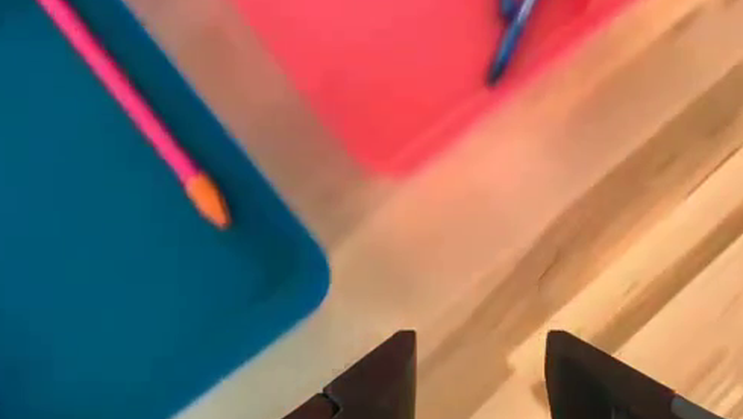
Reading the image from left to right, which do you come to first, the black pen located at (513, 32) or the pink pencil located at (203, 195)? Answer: the pink pencil
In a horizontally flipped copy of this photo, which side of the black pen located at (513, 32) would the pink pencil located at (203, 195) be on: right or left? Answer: right
